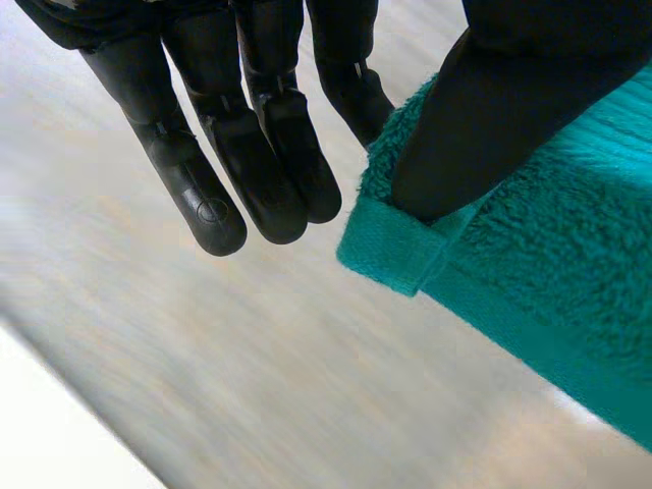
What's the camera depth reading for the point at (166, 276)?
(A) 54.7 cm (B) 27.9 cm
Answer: A
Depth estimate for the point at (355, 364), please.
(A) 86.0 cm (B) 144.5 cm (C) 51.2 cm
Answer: C
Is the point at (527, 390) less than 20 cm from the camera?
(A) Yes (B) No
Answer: B
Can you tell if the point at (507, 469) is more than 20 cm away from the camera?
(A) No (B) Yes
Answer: B
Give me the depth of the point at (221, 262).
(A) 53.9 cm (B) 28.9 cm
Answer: A
